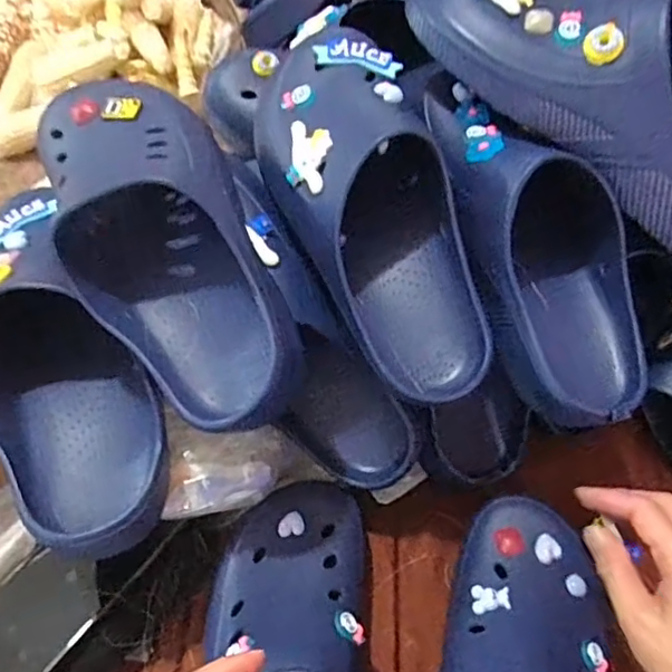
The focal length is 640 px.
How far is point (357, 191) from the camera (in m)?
0.397
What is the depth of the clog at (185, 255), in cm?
40.8
